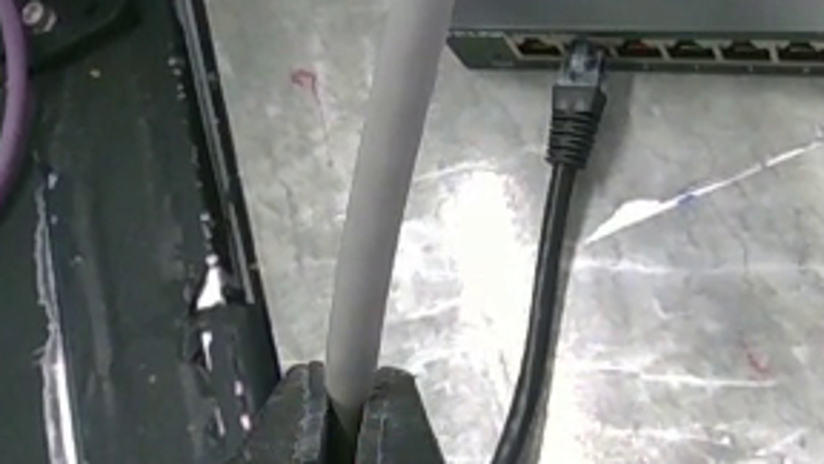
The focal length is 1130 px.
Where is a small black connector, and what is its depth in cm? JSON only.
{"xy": [576, 124], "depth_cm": 30.9}
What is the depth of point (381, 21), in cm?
36.8
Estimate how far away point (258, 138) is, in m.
0.375
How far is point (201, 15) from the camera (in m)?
0.406
